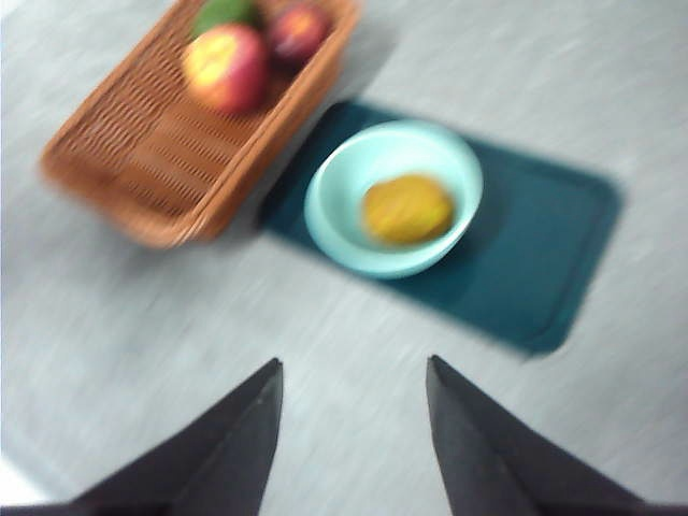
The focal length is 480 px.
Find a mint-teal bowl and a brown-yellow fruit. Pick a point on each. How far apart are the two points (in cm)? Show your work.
Mint-teal bowl: at (324, 210), depth ≈ 36.6 cm
Brown-yellow fruit: at (407, 210), depth ≈ 34.8 cm
Difference across the image ≈ 6.1 cm
Depth difference = 36.6 - 34.8 = 1.8 cm
Distance = √(difference across the image² + depth difference²) = √(6.1² + 1.8²) = 6.4 cm
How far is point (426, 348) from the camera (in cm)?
35.5
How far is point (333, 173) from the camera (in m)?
0.38
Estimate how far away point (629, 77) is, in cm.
42.2
